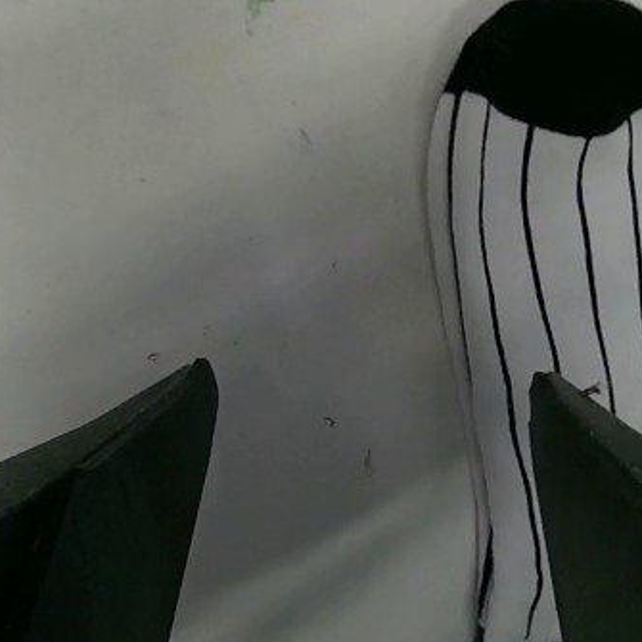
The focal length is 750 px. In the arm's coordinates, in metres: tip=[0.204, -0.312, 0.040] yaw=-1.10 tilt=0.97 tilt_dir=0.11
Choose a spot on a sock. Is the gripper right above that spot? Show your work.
Sock: pixel (558, 156)
Spot straight below the gripper: (319, 371)
Offset right in the image ≈ 0.066 m
Offset up in the image ≈ 0.056 m
Image right, in the arm's axes = (cos(yaw), sin(yaw)) = (cos(-1.10), sin(-1.10)) = (0.454, -0.891)
Image up, in the arm's axes = (-sin(yaw), cos(yaw)) = (0.891, 0.454)
Move = offset right × image right + offset up × image up = 0.066 × (0.454, -0.891) + 0.056 × (0.891, 0.454) = (0.080, -0.033) m
Goal = tip + move = (0.204, -0.312) + (0.080, -0.033) = (0.284, -0.345) m
Length of the move = √(0.080² + (-0.033)²) = 0.087 m
Lined up (within 0.02 m)? 0.087 ≥ 0.02, so no
